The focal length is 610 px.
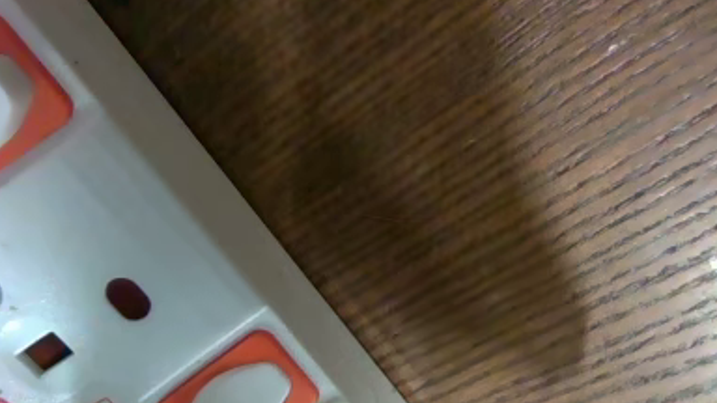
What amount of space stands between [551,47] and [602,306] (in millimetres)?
46

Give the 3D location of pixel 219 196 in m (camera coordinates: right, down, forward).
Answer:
(-0.022, -0.001, 0.096)

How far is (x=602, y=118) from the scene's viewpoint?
0.307ft

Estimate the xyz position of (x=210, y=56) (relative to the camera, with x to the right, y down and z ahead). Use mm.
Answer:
(-23, -22, 97)

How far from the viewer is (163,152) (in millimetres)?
90

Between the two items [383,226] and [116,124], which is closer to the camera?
[116,124]

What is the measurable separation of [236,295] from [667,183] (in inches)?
2.77

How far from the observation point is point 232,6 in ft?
0.310

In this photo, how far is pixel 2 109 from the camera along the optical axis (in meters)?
0.079

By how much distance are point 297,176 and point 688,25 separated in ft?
0.209

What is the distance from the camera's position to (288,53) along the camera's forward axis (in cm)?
9.6

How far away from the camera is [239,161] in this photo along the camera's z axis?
103mm

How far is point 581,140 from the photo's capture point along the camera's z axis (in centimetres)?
9.5

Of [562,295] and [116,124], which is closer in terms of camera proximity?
[116,124]

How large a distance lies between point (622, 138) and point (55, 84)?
0.269ft

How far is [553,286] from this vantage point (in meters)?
0.104

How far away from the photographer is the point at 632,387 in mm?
110

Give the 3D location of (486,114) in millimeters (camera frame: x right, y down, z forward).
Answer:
(20, -13, 96)

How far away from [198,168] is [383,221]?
1.22 inches

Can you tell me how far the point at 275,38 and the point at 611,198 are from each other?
0.195 ft
